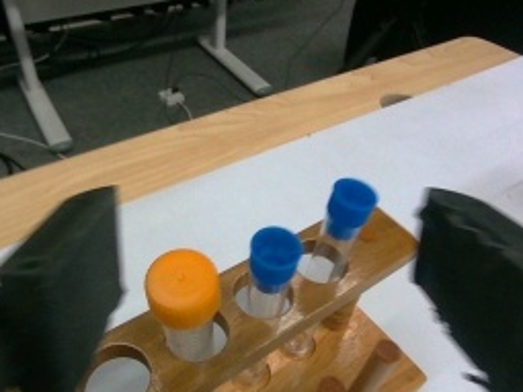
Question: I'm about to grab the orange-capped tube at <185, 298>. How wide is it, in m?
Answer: 0.019 m.

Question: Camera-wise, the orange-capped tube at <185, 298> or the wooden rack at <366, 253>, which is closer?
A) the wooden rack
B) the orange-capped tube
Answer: B

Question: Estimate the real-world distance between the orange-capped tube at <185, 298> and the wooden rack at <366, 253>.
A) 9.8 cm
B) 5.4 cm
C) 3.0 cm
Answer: A

